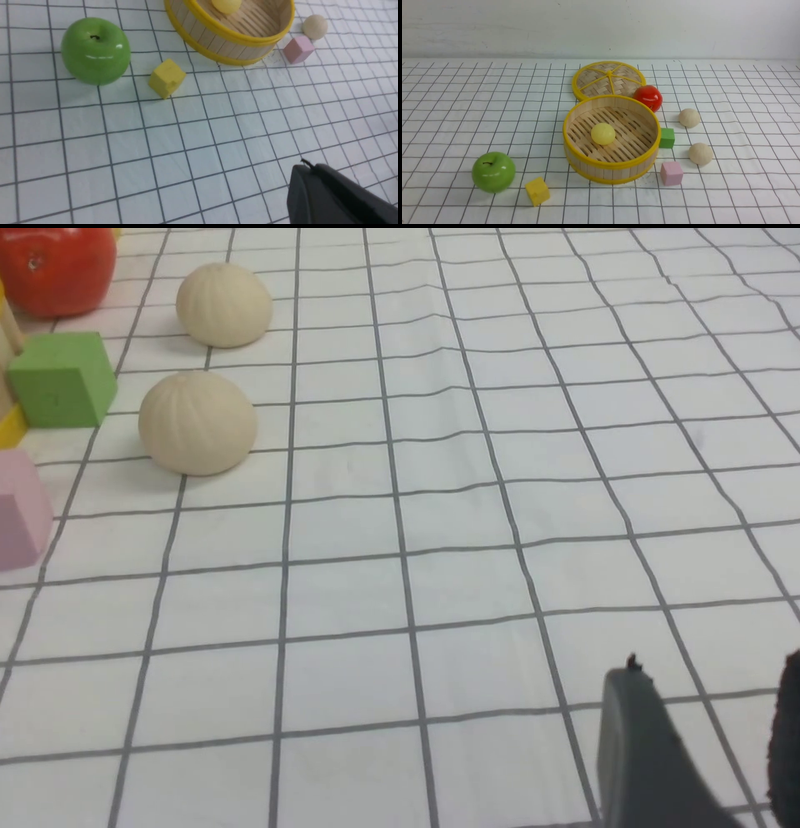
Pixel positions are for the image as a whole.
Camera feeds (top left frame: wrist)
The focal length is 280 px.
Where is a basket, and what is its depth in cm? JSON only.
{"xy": [230, 39], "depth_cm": 42.2}
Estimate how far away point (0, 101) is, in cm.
32.3
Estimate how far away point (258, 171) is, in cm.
42.0
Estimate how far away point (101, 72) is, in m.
0.333
